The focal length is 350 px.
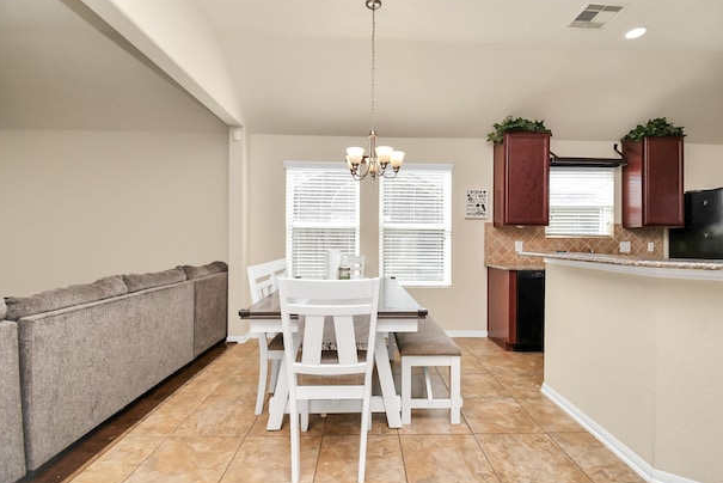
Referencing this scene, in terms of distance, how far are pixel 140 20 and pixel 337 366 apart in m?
2.28

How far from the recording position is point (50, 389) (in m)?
1.78

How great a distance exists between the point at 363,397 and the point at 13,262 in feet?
16.8

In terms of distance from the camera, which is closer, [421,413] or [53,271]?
[421,413]

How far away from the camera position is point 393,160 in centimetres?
257

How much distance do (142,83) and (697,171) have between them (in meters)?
6.46

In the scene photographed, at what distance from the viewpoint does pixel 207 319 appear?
3493mm

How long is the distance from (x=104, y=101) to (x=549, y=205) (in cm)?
515

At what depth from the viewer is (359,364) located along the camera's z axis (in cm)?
169

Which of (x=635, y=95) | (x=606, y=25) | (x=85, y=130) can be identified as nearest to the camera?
(x=606, y=25)

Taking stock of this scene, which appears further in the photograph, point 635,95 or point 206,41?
point 635,95

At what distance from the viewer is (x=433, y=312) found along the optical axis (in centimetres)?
419

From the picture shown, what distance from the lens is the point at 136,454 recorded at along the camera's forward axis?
1922 millimetres

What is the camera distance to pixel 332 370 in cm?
167

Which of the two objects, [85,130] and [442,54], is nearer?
[442,54]

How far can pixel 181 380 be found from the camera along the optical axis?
2983 millimetres

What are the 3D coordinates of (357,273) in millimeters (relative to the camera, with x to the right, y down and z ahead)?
(-31, 308, 3442)

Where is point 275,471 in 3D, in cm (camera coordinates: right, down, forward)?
(-42, 114, 177)

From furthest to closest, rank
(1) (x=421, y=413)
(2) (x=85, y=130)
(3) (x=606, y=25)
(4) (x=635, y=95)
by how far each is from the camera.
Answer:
(2) (x=85, y=130) > (4) (x=635, y=95) > (3) (x=606, y=25) > (1) (x=421, y=413)

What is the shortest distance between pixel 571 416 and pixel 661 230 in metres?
3.21

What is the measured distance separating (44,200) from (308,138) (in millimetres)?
3397

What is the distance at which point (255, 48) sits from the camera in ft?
10.8

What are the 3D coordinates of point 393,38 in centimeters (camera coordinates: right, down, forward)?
(30, -185, 322)
